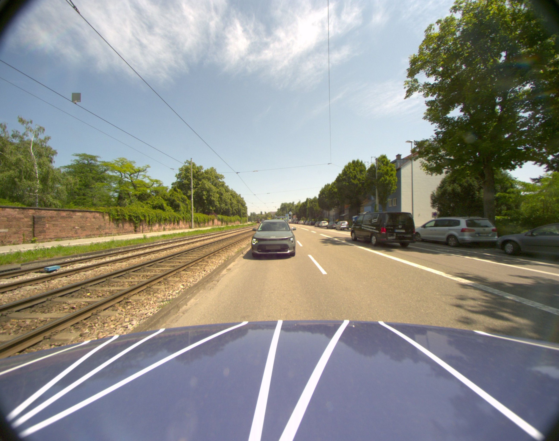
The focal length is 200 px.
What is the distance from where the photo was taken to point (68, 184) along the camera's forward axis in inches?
1026

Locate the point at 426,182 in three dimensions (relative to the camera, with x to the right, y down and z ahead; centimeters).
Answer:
(2145, -586, 2891)

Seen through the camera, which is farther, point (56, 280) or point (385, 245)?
point (385, 245)

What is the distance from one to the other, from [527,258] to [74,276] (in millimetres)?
16690

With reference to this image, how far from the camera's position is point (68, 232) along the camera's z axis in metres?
13.3

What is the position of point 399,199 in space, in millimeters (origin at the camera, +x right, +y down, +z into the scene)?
(17941, -3553, 29510)

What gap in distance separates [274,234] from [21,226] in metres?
14.4

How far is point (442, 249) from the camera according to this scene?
10.7 meters

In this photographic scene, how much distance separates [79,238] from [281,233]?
15.4 meters

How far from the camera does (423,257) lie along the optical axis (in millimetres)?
8174

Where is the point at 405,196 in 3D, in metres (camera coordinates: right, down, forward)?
(18.36, -3.85, 28.96)

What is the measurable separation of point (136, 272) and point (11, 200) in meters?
32.8

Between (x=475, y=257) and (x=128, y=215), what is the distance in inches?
965

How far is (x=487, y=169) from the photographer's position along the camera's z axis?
1242 centimetres

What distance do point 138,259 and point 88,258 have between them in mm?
2314

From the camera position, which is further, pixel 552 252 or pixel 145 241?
pixel 145 241

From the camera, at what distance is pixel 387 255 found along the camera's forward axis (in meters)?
8.51

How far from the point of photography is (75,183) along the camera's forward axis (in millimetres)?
26426

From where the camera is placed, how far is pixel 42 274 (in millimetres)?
6167

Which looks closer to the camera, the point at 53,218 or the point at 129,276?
the point at 129,276

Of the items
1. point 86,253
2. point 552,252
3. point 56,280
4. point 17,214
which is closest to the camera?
point 56,280

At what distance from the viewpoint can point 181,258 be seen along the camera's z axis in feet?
29.5

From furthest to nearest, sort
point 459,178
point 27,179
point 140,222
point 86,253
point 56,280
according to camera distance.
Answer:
1. point 27,179
2. point 140,222
3. point 459,178
4. point 86,253
5. point 56,280
